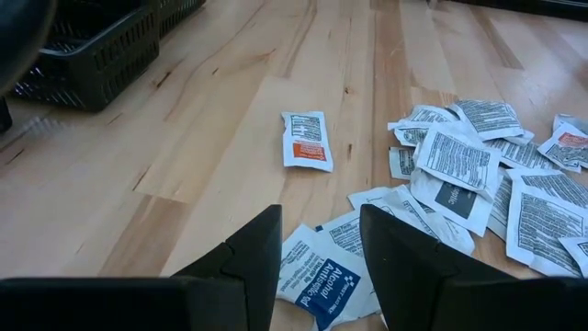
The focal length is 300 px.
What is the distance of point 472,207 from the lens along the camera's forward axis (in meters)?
0.17

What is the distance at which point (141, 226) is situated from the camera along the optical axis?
0.508 feet

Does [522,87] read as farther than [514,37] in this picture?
No

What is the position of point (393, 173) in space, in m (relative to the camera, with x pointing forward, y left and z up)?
(0.197, -0.065, -0.003)

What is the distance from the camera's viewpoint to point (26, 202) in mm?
158

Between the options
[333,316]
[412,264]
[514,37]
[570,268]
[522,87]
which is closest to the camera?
[412,264]

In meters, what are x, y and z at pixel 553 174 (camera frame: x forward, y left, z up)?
(0.196, -0.172, -0.004)

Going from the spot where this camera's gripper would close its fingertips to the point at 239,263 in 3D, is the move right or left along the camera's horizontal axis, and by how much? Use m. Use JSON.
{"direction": "left", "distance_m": 0.022}

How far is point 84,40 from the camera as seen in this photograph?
0.890ft

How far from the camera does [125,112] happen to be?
0.22 m

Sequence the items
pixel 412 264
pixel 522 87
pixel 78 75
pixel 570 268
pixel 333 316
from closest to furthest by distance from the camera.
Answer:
1. pixel 412 264
2. pixel 333 316
3. pixel 570 268
4. pixel 78 75
5. pixel 522 87

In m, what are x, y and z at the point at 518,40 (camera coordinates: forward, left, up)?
(0.382, -0.289, 0.165)

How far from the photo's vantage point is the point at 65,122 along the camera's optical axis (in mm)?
203

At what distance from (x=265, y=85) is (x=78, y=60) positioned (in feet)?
0.43

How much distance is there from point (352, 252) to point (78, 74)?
0.623 feet

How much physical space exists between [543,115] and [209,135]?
0.944 feet

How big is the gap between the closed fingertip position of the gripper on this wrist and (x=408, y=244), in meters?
0.04

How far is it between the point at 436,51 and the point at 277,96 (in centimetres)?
21.1

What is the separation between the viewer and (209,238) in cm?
15.4

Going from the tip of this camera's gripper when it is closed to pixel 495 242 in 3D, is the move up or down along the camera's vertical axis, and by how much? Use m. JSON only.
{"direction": "down", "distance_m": 0.023}

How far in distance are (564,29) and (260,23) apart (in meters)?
0.44

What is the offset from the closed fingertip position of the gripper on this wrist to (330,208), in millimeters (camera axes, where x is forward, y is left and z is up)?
(64, -10, -4)

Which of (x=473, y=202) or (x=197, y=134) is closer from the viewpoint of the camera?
(x=473, y=202)

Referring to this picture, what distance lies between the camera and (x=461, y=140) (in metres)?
0.20

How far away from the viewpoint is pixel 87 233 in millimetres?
149

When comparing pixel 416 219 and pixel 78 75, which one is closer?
pixel 416 219

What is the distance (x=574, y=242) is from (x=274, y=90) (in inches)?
8.73
